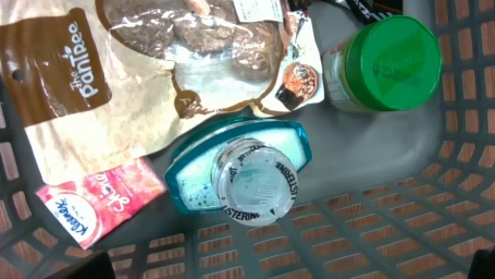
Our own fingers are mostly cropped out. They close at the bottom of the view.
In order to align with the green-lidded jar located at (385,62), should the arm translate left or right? Right.
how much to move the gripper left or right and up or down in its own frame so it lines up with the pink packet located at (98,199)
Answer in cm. Left 13.8 centimetres and down 7.2 centimetres.
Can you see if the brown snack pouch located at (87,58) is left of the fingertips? Yep.
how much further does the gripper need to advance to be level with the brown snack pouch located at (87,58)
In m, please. 0.169 metres.
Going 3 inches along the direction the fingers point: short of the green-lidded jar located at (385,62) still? Yep.
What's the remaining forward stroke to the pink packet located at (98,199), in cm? 13.6 centimetres.
